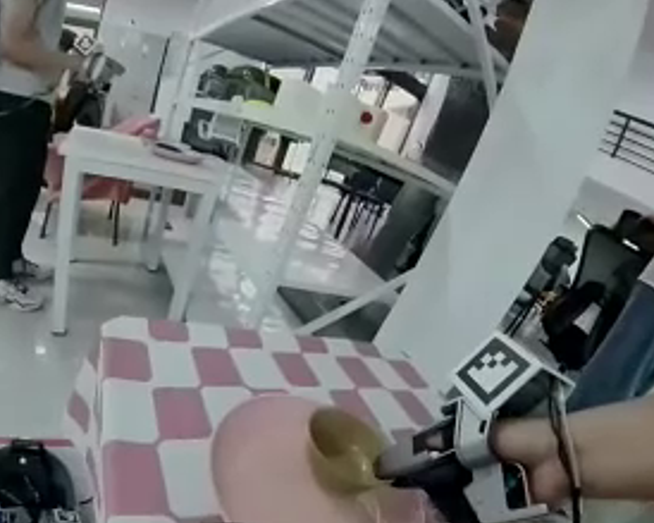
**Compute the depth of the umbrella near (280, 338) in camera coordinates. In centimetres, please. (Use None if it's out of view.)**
None

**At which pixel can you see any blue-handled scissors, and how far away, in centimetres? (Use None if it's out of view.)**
None

**Which is at less depth: the spot at (254, 500) or the plate near (270, 466)? (Use None if it's out of view.)**
the spot at (254, 500)

